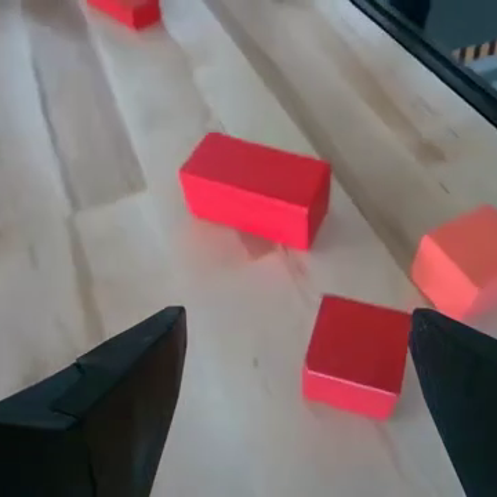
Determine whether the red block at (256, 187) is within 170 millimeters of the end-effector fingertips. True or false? True
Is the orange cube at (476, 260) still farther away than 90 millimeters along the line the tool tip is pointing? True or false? False
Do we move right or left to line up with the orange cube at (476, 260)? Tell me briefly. Measured against the claw, the orange cube at (476, 260) lies right.
